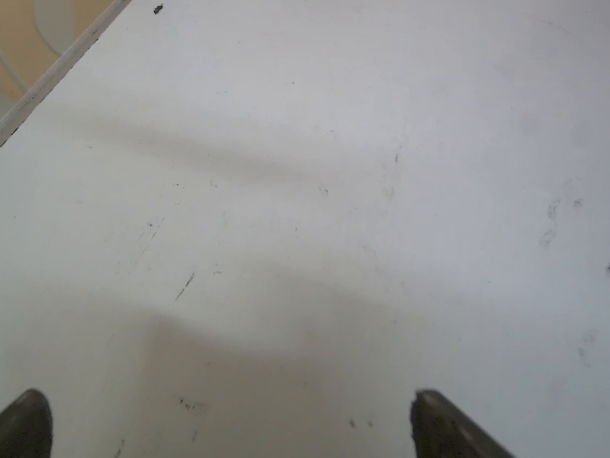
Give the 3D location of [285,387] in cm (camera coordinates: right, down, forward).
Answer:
(-0.9, 5.6, 14.7)

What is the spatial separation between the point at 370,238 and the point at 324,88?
10.1cm

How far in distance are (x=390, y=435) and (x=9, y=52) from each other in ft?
1.13

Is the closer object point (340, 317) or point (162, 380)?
point (162, 380)

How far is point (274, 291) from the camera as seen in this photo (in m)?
0.17

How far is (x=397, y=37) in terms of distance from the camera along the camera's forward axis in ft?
0.86

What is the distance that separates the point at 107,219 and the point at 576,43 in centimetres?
30.8

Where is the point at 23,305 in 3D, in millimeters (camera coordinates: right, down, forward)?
(-128, 33, 148)

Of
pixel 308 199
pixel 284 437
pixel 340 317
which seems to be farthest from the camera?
pixel 308 199

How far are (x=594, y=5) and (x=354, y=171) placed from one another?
228 mm

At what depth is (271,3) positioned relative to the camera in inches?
10.99

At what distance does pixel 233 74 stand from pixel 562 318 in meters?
0.20

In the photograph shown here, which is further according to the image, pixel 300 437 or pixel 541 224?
pixel 541 224

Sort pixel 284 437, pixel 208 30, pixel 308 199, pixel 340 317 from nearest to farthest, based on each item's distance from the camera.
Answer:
pixel 284 437 → pixel 340 317 → pixel 308 199 → pixel 208 30

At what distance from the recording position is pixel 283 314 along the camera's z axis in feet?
0.53

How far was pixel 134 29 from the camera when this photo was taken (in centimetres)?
25.4

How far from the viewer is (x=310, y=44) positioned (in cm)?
25.5

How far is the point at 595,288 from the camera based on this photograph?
18.1 cm

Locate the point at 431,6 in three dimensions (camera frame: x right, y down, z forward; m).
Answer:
(0.090, -0.155, 0.286)

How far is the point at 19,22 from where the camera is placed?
246 millimetres

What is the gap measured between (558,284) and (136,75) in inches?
9.96

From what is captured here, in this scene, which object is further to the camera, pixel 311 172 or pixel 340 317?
pixel 311 172

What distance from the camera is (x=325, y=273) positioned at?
0.17 metres
